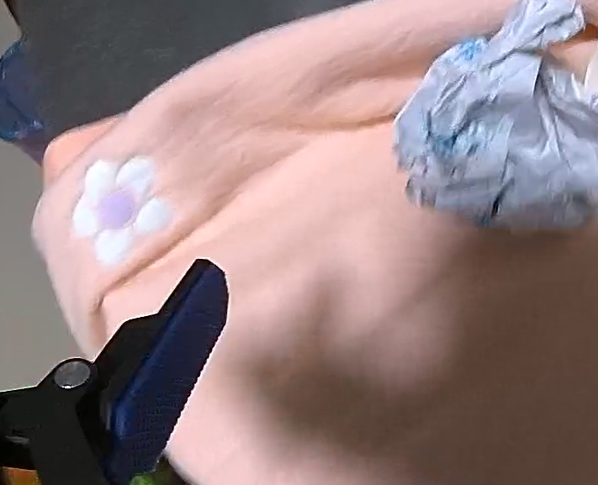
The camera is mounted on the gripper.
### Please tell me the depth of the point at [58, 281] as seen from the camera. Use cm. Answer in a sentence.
Seen from the camera, the point at [58, 281] lies at a depth of 21.6 cm.

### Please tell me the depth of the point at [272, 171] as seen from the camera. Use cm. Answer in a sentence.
Seen from the camera, the point at [272, 171] lies at a depth of 20.6 cm.

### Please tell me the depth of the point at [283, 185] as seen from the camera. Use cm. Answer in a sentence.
Seen from the camera, the point at [283, 185] lies at a depth of 20.5 cm.

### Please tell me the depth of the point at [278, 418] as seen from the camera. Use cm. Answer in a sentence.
Seen from the camera, the point at [278, 418] lies at a depth of 17.8 cm.

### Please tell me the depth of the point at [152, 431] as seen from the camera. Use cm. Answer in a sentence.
Seen from the camera, the point at [152, 431] lies at a depth of 8.3 cm.

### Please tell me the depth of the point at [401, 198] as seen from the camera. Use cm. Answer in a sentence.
Seen from the camera, the point at [401, 198] lies at a depth of 20.0 cm.

